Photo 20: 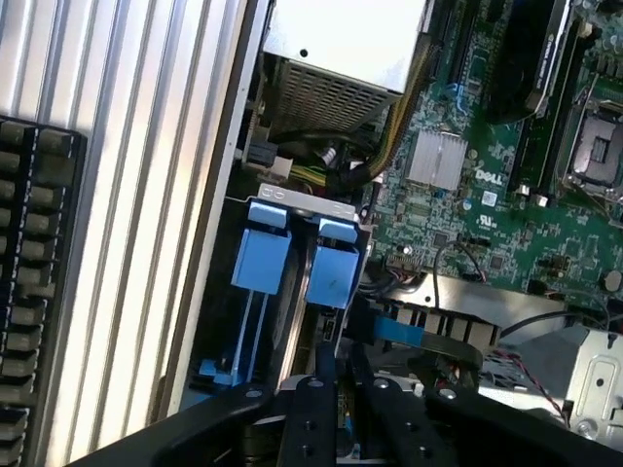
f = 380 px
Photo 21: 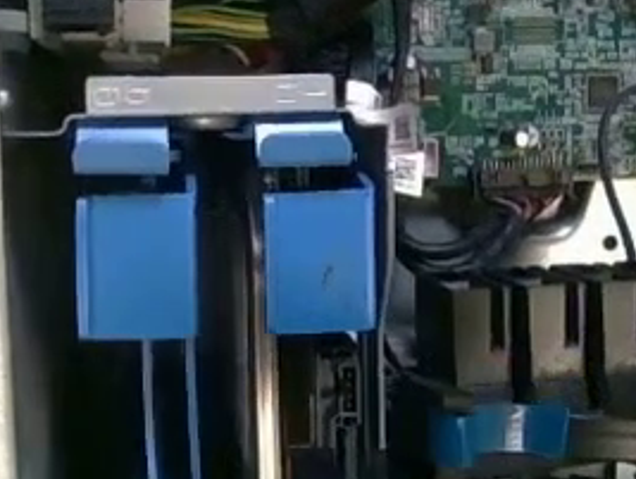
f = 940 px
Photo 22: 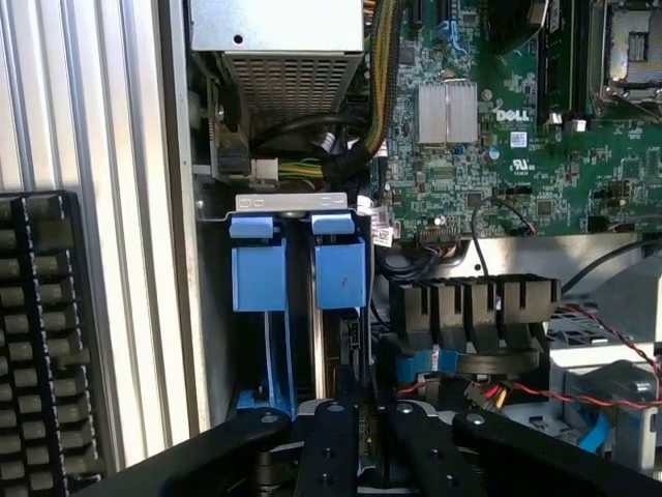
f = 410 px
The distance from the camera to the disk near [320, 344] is 0.178 m.
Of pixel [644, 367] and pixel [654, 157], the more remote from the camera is pixel [654, 157].
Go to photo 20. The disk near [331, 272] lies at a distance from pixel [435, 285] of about 0.157 m.
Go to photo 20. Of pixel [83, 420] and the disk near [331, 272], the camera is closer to the disk near [331, 272].
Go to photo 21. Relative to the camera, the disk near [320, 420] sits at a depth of 0.184 m.
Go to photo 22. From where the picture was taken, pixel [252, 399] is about 0.206 m away.
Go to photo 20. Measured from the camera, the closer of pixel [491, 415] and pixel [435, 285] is pixel [491, 415].
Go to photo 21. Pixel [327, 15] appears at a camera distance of 0.236 m.
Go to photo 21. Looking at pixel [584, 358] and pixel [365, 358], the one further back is pixel [584, 358].
